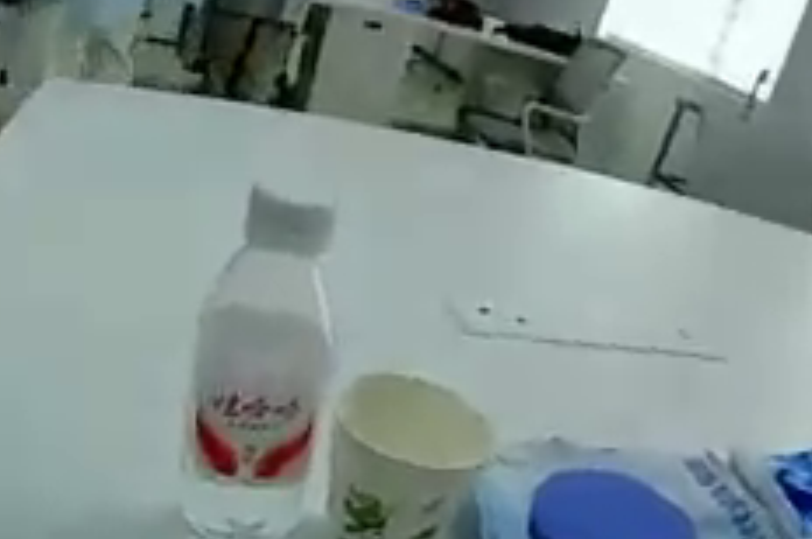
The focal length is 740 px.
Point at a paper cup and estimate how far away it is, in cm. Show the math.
Position in the image: (411, 453)
Opposite edges: (333, 442), (456, 509)
Apparent span = √((456 - 333)² + (509 - 442)²) = 140 px
Real span ≈ 6.0 cm
Distance from the camera = focal length × real span / apparent span = 740 × 6.0 / 140 = 31.7 cm
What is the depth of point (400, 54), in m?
3.149
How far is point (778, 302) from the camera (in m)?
0.959
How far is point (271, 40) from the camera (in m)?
2.542
